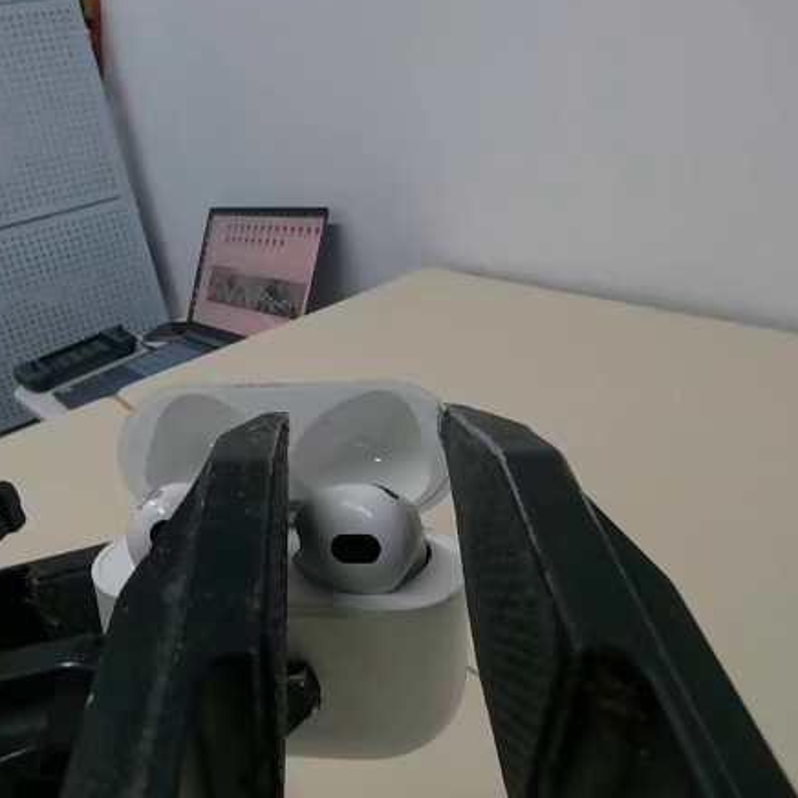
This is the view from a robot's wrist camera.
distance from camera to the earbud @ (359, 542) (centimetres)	10.4
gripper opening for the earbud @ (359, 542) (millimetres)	19
